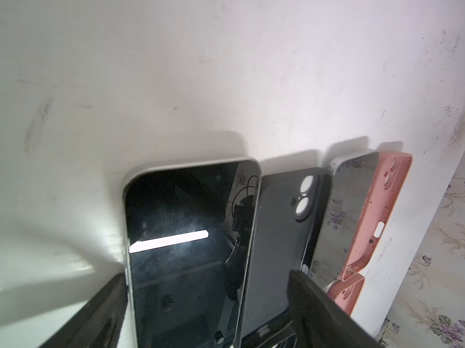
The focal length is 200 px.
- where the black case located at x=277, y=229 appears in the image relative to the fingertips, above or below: Above.
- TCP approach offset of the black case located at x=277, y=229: 5 centimetres.
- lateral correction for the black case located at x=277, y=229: Right.
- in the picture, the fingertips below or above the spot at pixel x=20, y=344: Above.
